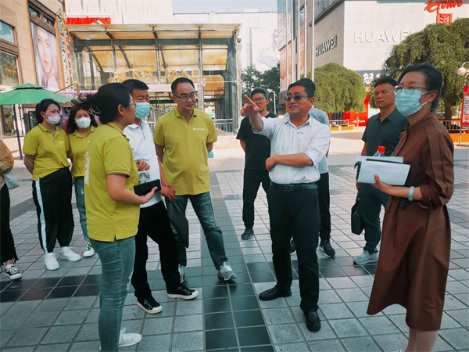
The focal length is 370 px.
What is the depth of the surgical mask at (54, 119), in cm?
346.0
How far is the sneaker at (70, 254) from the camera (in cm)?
383.4
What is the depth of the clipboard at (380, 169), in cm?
174.0
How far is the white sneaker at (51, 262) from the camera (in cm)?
365.2
